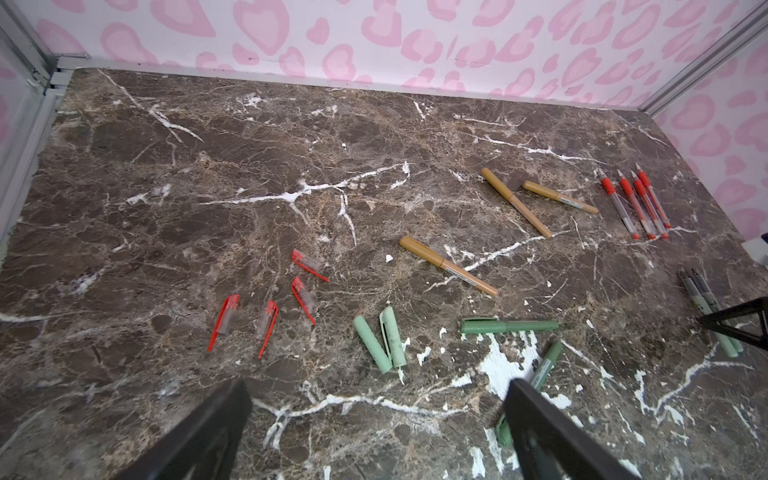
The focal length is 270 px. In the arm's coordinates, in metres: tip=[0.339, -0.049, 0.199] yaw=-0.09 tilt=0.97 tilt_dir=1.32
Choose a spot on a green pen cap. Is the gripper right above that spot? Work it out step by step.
Green pen cap: at (361, 325)
Spot straight below the gripper: (326, 394)
Error right in the image ≈ 0.030 m
Error up in the image ≈ 0.058 m
Image right, in the arm's axes = (cos(yaw), sin(yaw)) = (cos(-0.09), sin(-0.09)) = (0.996, -0.090)
Image up, in the arm's axes = (-sin(yaw), cos(yaw)) = (0.090, 0.996)
Move = error right * image right + error up * image up = 0.030 * (0.996, -0.090) + 0.058 * (0.090, 0.996) = (0.035, 0.055) m
Target = tip + move = (0.339, -0.049) + (0.035, 0.055) = (0.374, 0.006) m
Length of the move = sqrt(0.035^2 + 0.055^2) = 0.065 m
Lined up (within 0.02 m)? 0.065 >= 0.02, so no
